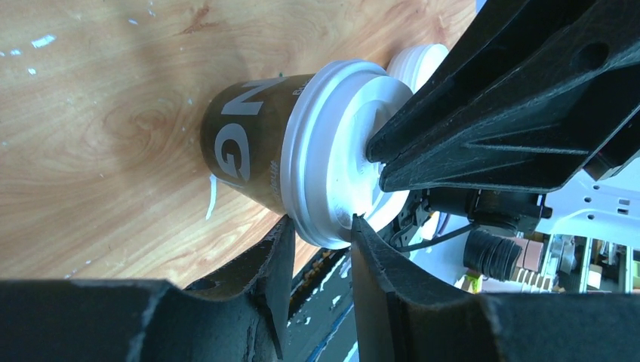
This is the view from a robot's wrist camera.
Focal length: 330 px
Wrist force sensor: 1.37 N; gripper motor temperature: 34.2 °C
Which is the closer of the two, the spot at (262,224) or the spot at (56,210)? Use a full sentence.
Comparing the spot at (262,224) with the spot at (56,210), the nearer to the camera is the spot at (56,210).
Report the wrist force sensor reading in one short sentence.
The wrist force sensor reads 1.37 N.
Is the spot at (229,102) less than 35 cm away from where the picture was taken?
Yes.
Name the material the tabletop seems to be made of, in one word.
Wood
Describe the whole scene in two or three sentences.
A dark cup with pale lettering and a white lid is tilted over a light brown surface with wood grain, with black gripper fingers close around it. Another black gripper reaches in from the upper right. The background on the right is cluttered, with a stack of dark, round items and other objects that are hard to make out.
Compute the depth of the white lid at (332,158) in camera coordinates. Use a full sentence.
From the look of it, the white lid at (332,158) is 12 cm from the camera.
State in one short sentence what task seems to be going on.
Robot grippers seem to be handling the lid of a cup.
